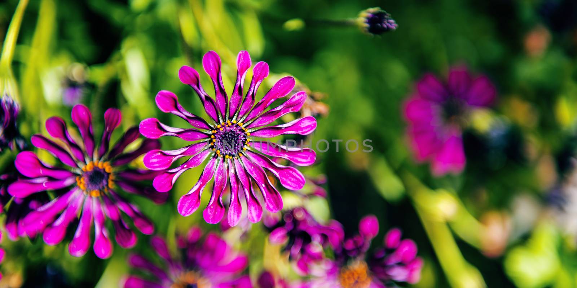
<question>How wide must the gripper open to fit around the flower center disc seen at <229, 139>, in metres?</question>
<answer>0.013 metres</answer>
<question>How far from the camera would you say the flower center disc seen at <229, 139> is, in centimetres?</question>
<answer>15.5 centimetres</answer>
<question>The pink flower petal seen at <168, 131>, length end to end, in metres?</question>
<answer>0.022 metres</answer>
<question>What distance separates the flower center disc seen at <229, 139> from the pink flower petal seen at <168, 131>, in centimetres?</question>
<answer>2.5 centimetres</answer>
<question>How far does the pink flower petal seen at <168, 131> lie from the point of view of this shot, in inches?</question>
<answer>5.4 inches</answer>
